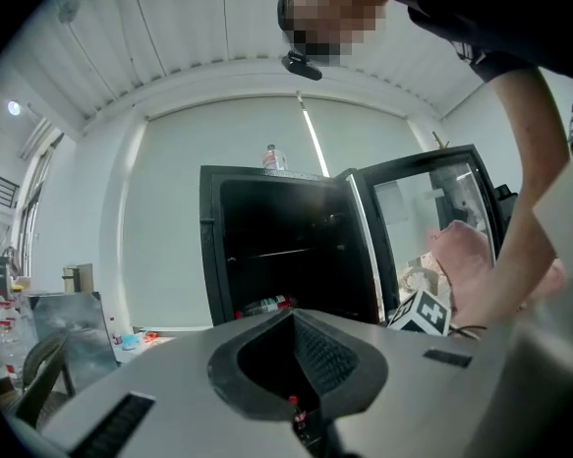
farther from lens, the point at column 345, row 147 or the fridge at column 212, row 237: The point at column 345, row 147
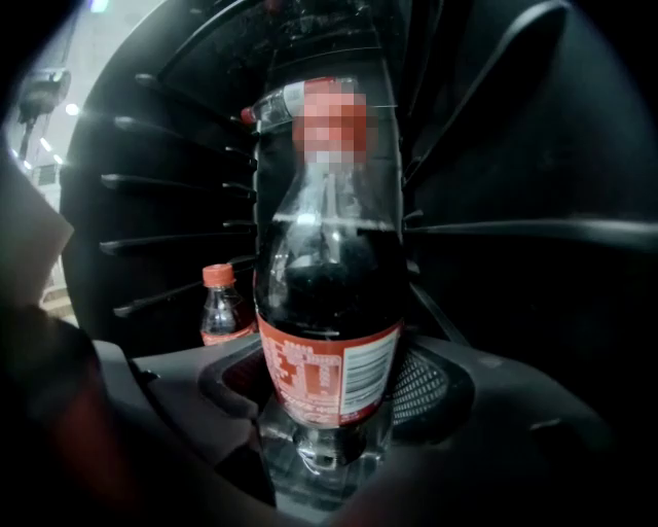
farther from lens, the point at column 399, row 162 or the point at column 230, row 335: The point at column 399, row 162
